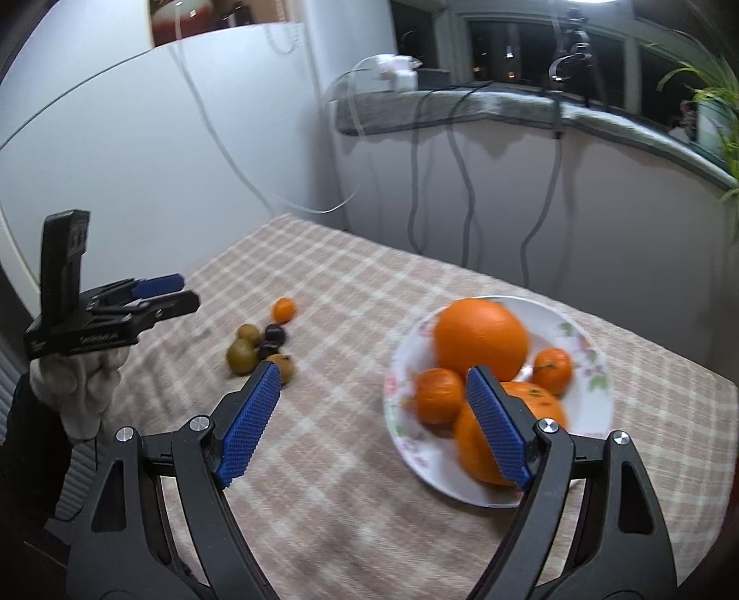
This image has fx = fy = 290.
- Give me the depth of pixel (x=611, y=229). Use a full sentence.
- Seen from the camera, pixel (x=611, y=229) lies at a depth of 0.306m.
- Estimate how far from the lens pixel (x=296, y=251) is. Use a full sentence.
- Looking through the camera, pixel (x=296, y=251) is about 0.415m away.
- From the camera's point of view, is pixel (x=447, y=509) more than 0.4m away? Reply YES or NO.
- NO
- What distance is pixel (x=456, y=290) from the camera at? Use a full sentence.
- Measured from the camera, pixel (x=456, y=290) is 0.306m away.
- Is pixel (x=407, y=295) less than 0.51m from the camera? Reply YES or NO.
- YES
- What depth would a depth sensor at the camera report for pixel (x=461, y=477)? Use a full sentence.
- The camera's distance to pixel (x=461, y=477) comes out to 0.142m.
